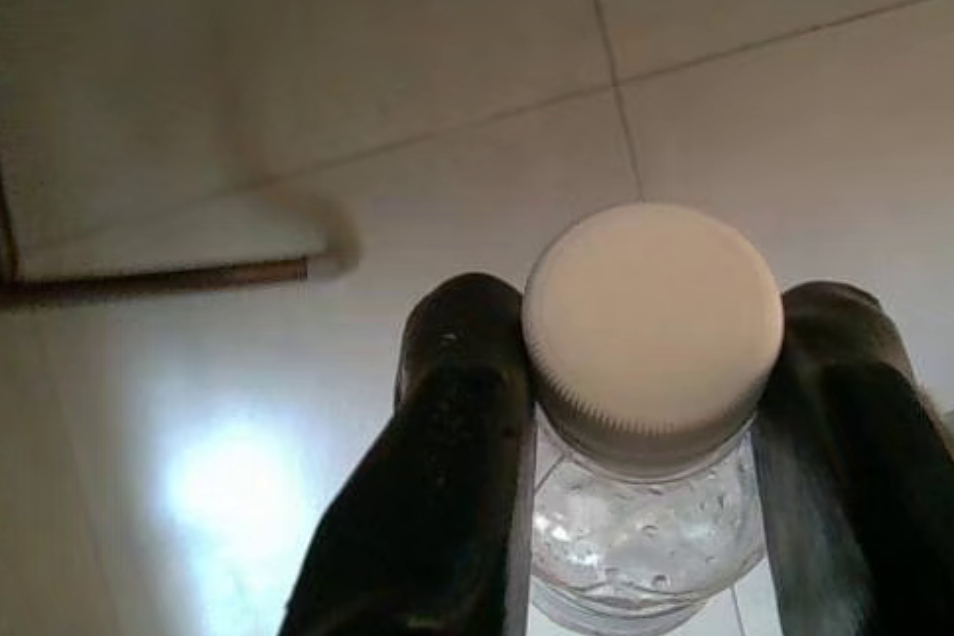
Operator: Edge to edge, how wide is the white ribbed cap?
Robot: Best guess: 27 mm.
Operator: What depth does the camera see the white ribbed cap at?
Robot: It's about 84 mm away.
